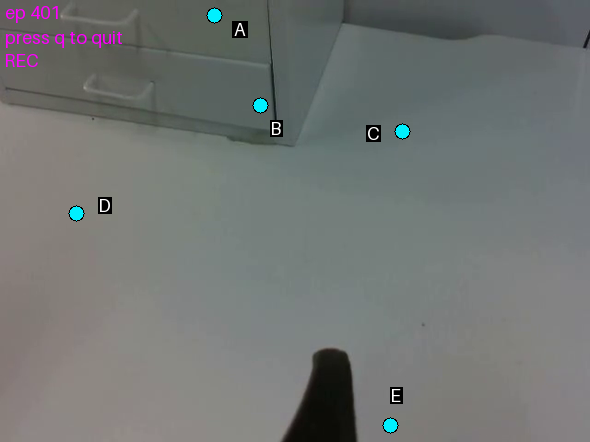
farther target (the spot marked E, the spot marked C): The spot marked C
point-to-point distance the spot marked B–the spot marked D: 20.4cm
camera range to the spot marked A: 48.9cm
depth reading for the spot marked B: 55.2cm
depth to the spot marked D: 53.5cm
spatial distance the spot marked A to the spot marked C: 22.8cm
